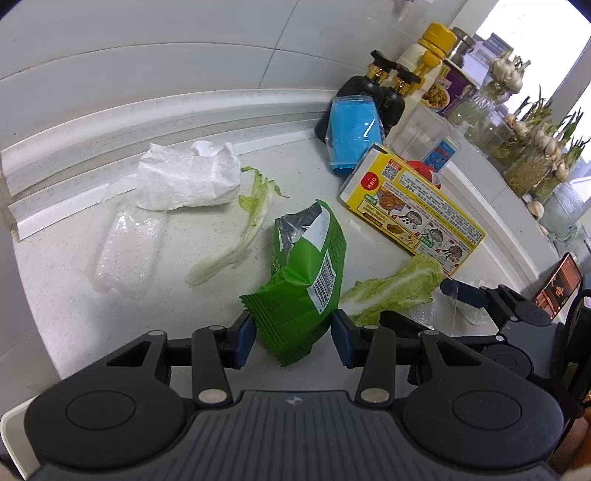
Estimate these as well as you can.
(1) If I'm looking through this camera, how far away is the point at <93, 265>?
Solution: Estimated at 142 mm.
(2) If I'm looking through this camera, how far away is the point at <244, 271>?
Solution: Estimated at 192 mm.
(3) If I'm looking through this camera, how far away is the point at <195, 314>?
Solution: Estimated at 158 mm.
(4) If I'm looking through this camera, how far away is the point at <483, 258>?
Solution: Estimated at 395 mm.
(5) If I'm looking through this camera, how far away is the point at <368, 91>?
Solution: Estimated at 301 mm.
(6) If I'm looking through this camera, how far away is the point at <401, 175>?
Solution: Estimated at 261 mm.
